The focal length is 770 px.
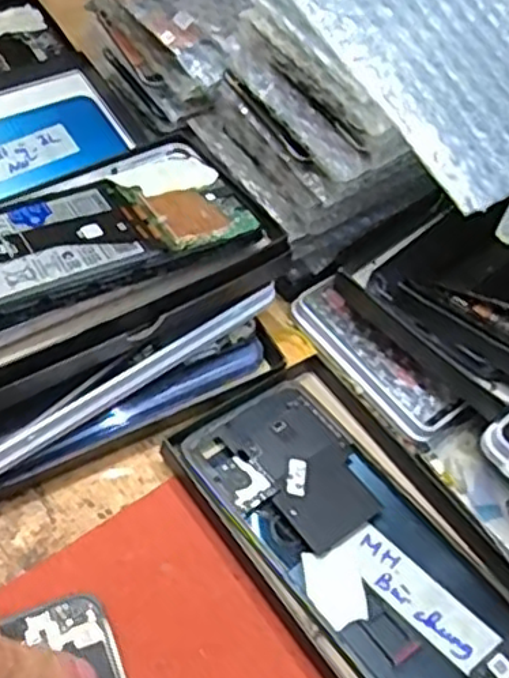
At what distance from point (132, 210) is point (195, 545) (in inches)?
6.20

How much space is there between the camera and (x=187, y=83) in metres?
0.40

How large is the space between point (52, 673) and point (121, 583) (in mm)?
64

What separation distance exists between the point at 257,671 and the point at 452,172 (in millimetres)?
211

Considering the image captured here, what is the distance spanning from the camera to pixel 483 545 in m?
0.36

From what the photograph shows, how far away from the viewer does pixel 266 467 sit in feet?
1.18

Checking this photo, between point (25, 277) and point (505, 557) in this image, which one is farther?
point (505, 557)

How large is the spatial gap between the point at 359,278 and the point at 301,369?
0.06m

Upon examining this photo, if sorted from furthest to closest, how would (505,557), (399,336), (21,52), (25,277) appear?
(21,52), (399,336), (505,557), (25,277)

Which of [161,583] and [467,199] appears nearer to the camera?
[467,199]

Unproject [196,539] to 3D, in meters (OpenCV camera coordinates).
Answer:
(-0.026, 0.088, 0.345)

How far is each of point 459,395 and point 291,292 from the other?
0.328ft

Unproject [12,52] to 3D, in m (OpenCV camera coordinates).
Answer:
(-0.148, -0.176, 0.456)

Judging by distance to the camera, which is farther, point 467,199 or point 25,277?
point 25,277

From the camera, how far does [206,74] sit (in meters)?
0.38

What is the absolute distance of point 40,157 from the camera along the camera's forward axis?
0.42 meters

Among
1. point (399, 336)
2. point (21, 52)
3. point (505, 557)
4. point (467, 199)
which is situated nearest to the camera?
point (467, 199)

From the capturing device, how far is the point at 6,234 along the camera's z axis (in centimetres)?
34.9

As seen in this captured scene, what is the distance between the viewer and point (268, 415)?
37.8 centimetres

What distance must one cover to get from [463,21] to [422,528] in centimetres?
22.1

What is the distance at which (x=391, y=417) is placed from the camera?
39.8cm

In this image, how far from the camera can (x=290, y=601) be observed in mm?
334

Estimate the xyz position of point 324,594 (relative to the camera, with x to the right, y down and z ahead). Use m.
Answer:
(0.028, 0.106, 0.334)
